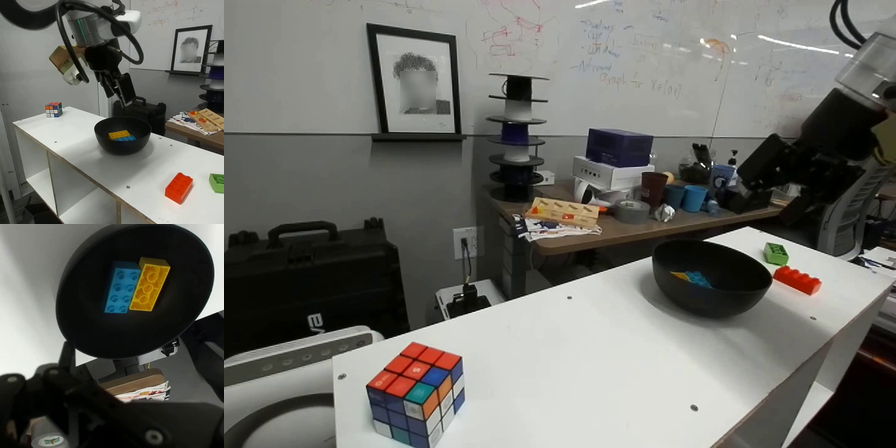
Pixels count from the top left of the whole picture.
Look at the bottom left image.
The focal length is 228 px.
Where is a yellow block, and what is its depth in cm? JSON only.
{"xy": [149, 284], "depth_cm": 26.7}
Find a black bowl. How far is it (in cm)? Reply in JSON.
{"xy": [93, 326], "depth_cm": 30.0}
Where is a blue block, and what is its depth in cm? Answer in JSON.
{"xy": [121, 289], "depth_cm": 26.9}
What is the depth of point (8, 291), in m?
0.273
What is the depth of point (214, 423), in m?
0.083
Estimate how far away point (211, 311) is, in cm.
36.1
